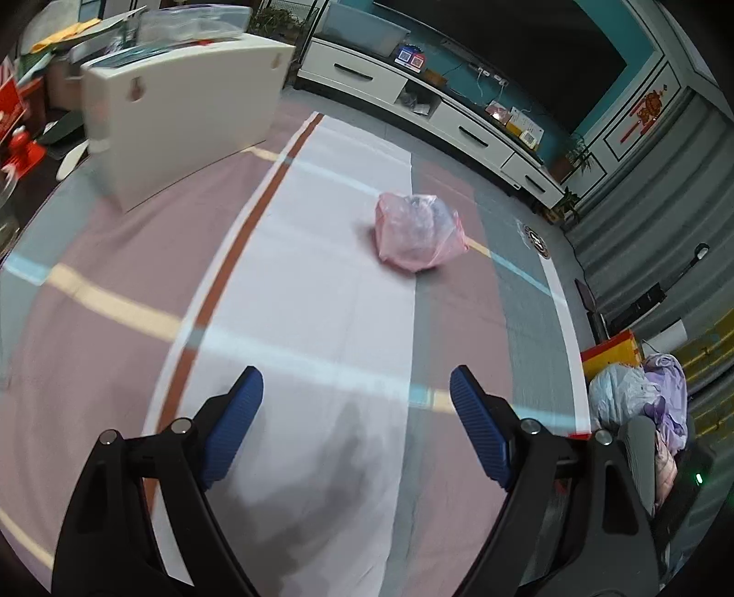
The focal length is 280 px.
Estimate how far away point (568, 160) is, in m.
1.579
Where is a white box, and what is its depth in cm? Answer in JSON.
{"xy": [164, 115], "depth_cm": 13.7}
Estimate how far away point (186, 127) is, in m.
0.166
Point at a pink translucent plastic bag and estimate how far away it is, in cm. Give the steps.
Position in the image: (419, 233)
Opposite edges: (420, 270), (422, 195)
Size in pixels = √((422 − 420)² + (270 − 195)²) = 75 px
Physical size ≈ 6.2 cm
Distance = focal length × physical size / size in pixels = 280 × 6.2 / 75 = 23.1 cm
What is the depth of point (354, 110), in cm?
146.1
